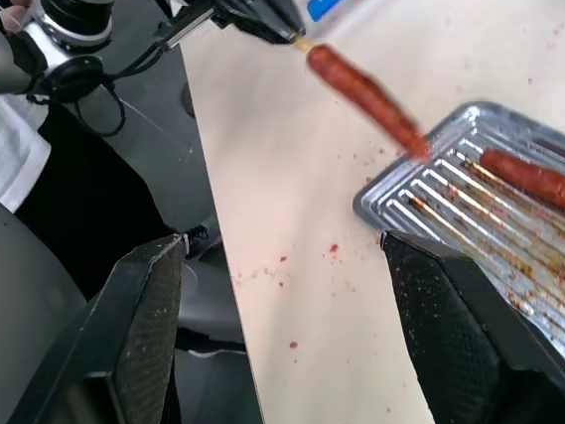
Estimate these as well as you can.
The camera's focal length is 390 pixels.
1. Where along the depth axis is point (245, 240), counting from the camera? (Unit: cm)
around 34.4 cm
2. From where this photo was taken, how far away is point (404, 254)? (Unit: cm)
around 9.2 cm
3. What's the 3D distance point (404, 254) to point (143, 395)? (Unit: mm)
around 62 mm
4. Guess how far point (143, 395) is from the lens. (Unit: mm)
around 66 mm
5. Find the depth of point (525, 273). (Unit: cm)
around 24.1 cm
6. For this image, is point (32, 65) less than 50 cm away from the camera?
yes
